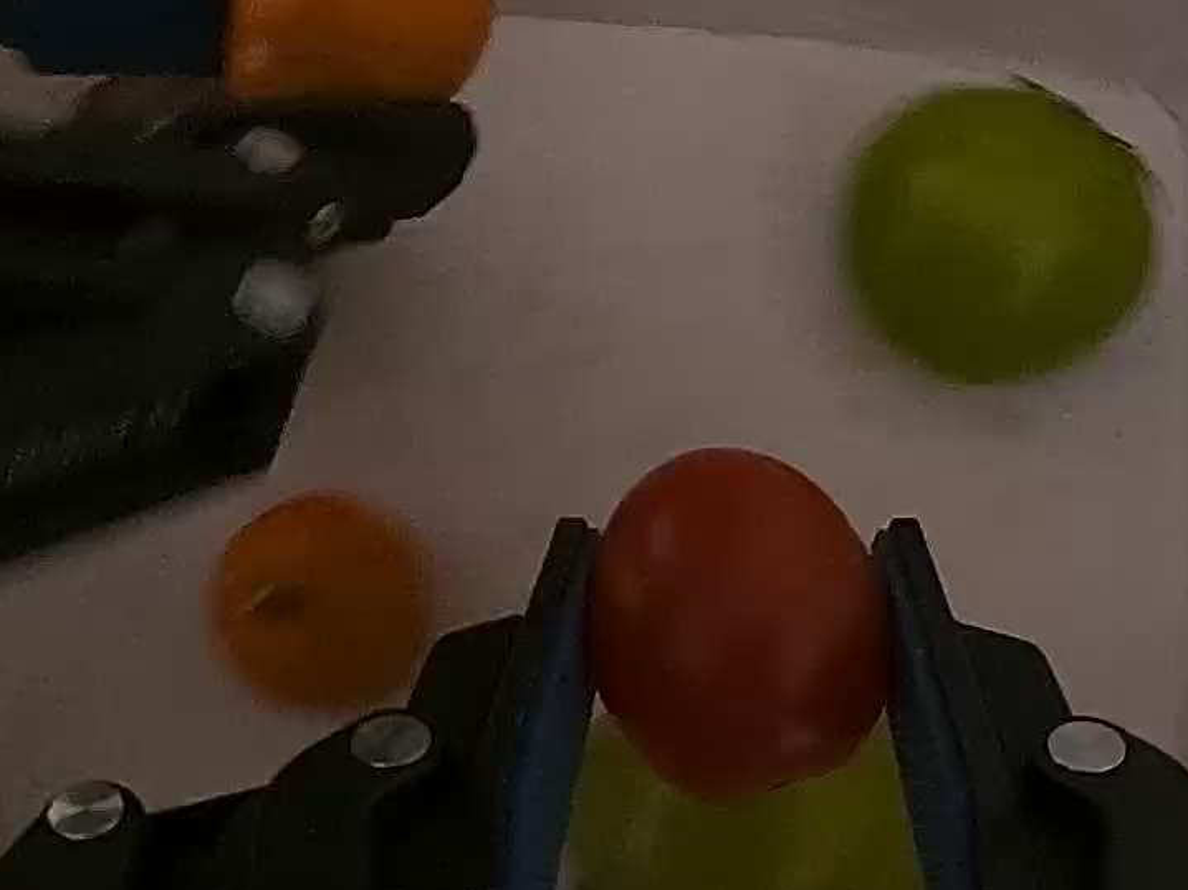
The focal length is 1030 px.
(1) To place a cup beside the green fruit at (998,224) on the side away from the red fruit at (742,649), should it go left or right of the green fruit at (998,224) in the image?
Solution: right
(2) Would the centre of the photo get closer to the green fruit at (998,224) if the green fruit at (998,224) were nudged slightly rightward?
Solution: no
